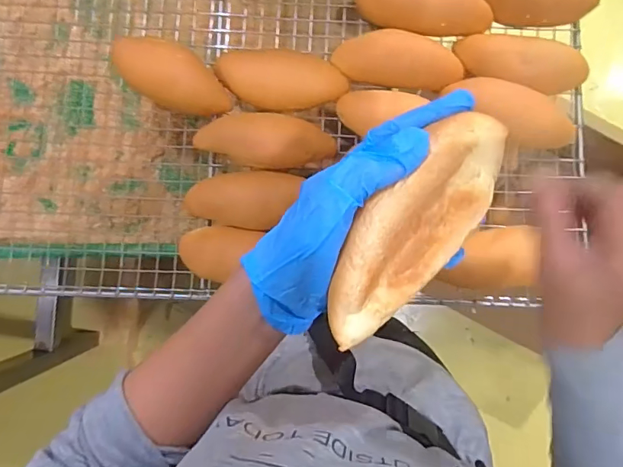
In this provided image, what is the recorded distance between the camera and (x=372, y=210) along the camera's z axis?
0.244 metres

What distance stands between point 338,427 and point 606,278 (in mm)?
180

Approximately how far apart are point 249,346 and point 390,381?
160 mm

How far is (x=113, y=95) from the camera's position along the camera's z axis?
62.5cm

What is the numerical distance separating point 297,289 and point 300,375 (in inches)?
6.18

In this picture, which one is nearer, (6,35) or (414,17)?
(414,17)

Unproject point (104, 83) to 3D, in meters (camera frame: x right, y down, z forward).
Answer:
(-0.280, -0.205, 0.624)

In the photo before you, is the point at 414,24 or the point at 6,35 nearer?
the point at 414,24

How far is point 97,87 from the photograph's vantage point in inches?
24.58

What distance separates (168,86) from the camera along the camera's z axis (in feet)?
1.647

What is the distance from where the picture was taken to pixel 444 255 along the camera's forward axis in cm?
26.3

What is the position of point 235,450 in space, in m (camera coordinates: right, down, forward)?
(-0.039, 0.112, 0.253)

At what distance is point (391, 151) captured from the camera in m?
0.233

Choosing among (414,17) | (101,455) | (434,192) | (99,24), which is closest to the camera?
(434,192)

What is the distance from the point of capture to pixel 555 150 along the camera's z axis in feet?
1.741

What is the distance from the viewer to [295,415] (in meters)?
0.307

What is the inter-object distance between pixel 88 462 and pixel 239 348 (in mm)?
114

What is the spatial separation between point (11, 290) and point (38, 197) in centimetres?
14.0

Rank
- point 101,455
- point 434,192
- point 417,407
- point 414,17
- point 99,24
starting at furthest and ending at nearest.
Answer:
point 99,24, point 414,17, point 417,407, point 101,455, point 434,192

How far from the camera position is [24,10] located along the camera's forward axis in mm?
618

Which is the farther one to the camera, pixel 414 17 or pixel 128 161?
pixel 128 161

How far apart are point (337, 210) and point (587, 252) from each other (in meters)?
0.138

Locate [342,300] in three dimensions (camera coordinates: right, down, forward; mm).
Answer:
(18, 36, 260)
